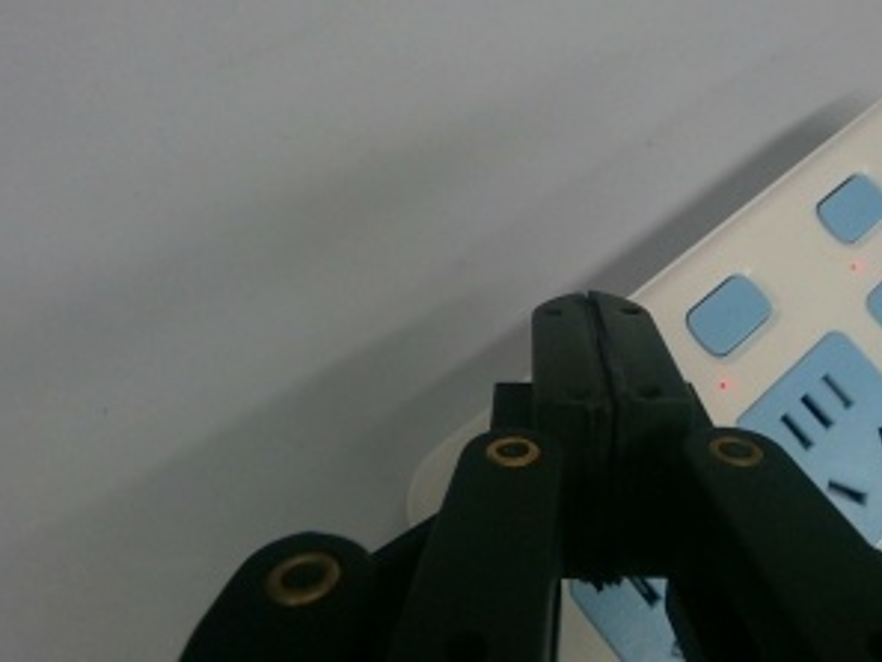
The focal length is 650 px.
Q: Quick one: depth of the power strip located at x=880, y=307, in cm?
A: 14.0
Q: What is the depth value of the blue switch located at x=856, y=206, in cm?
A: 14.7
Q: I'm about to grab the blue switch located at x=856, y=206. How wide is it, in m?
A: 0.011
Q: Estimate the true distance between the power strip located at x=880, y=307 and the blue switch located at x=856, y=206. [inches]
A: 1.0
